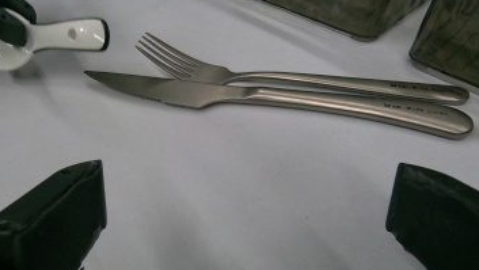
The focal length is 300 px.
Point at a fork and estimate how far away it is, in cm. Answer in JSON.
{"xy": [185, 67], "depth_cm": 20.3}
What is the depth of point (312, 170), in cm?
14.0
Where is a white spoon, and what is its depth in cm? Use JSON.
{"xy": [83, 34], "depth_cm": 19.1}
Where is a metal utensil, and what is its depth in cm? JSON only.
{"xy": [438, 120], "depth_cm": 14.2}
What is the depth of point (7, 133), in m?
0.192
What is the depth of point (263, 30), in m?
0.222
